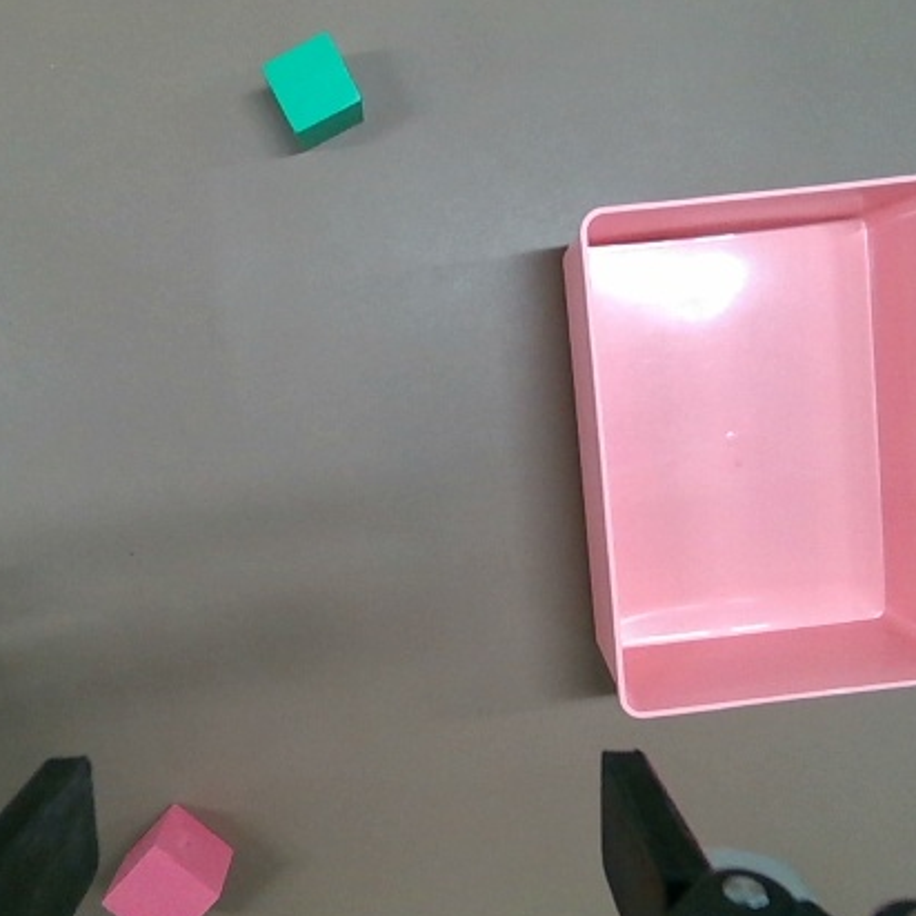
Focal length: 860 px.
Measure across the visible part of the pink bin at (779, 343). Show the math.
Actual size ≈ 32.5 cm
Opposite edges: (765, 193), (808, 693)
Apparent size = sqrt((808 - 765)^2 + (693 - 193)^2) = 502 px
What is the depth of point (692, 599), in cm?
64.3
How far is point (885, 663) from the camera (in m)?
0.578
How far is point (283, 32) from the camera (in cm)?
59.2
